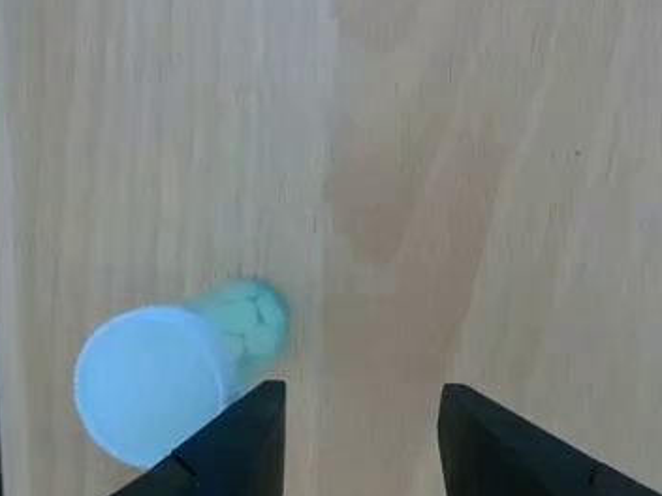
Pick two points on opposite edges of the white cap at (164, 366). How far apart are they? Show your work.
Physical size ≈ 2.8 cm
Opposite edges: (86, 428), (212, 329)
Size in pixels = sqrt((212 - 86)^2 + (428 - 329)^2) = 160 px
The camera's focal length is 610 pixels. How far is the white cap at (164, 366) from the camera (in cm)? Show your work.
Depth = focal length * physical size / size in pixels = 610 * 2.8 / 160 = 10.7 cm
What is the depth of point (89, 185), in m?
0.161
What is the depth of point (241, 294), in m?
0.150
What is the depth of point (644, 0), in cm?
13.2
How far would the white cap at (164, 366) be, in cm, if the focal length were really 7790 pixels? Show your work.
Depth = focal length * physical size / size in pixels = 7790 * 2.8 / 160 = 136.3 cm
